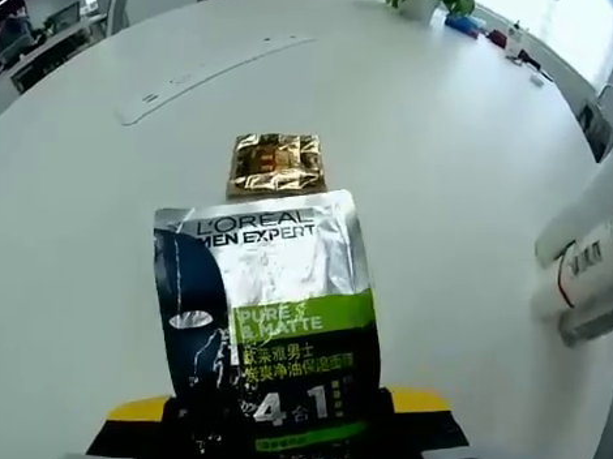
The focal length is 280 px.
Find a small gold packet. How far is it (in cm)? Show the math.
Position in the image: (274, 163)
Edge pixels: (232, 164), (321, 164)
Apparent span = 321 − 232 = 89 px
Physical span ≈ 6.2 cm
Distance = focal length × physical span / apparent span = 280 × 6.2 / 89 = 19.5 cm
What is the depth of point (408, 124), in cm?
20.9
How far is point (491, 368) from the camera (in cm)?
12.0
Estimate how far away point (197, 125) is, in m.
0.21
